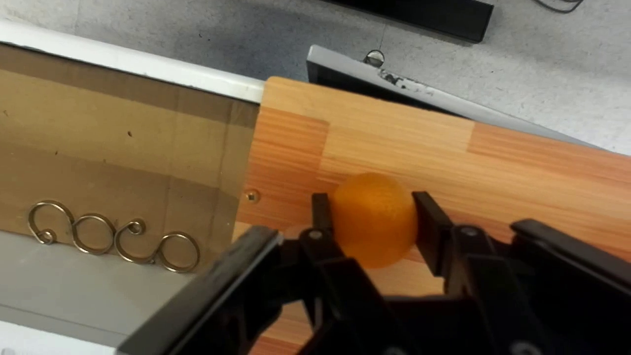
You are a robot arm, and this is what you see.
Seen from the camera, the surface at (223, 195) lies at a depth of 0.295 metres.
As the crow flies, the surface at (90, 265) to the smooth round orange ball at (373, 225) is 0.260 metres.
From the surface at (471, 130) to the surface at (343, 103) it is 0.066 metres.
The scene depth at the surface at (82, 114) is 0.281 metres.
The photo places the smooth round orange ball at (373, 225) at a depth of 0.152 metres.
Of the surface at (90, 265) and the surface at (471, 130), the more distant from the viewpoint is the surface at (90, 265).
The straight-line distance between the surface at (356, 135) and the surface at (82, 25) is 0.824 metres.
